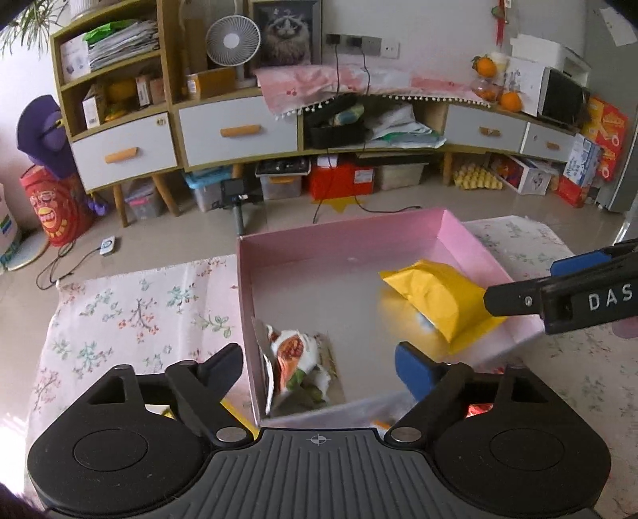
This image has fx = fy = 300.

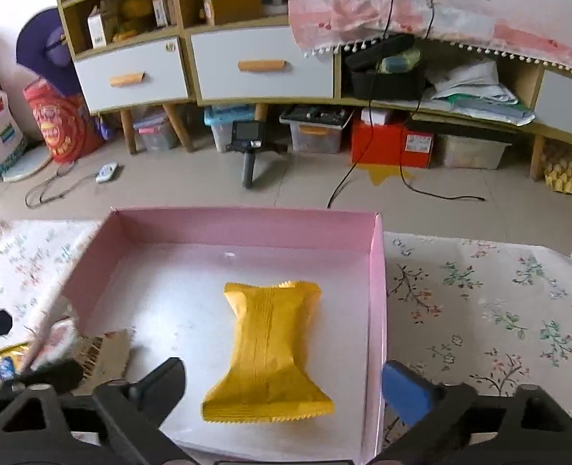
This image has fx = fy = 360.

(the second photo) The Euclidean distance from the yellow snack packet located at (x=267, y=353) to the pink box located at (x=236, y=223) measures 143 mm.
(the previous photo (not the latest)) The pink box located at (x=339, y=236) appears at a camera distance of 329 mm.
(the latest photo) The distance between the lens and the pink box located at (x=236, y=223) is 313 mm.
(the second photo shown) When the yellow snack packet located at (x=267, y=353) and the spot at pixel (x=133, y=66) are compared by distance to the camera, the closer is the yellow snack packet located at (x=267, y=353).
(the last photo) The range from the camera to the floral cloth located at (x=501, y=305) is 264 mm.
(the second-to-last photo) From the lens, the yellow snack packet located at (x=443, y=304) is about 234 mm away.
